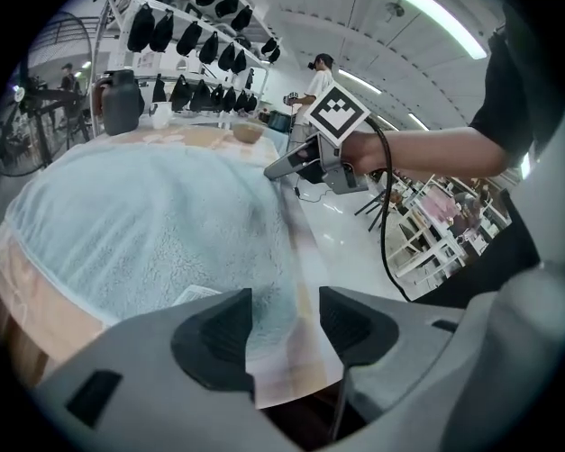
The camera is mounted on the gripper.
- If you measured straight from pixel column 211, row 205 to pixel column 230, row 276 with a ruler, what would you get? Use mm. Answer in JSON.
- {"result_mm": 98}
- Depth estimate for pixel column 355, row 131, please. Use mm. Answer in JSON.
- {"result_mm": 158}
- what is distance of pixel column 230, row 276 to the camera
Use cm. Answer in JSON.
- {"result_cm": 11.7}
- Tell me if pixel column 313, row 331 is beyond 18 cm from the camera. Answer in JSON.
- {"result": false}
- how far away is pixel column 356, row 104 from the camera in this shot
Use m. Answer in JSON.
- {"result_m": 0.120}
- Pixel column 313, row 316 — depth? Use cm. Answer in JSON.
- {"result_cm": 11.6}
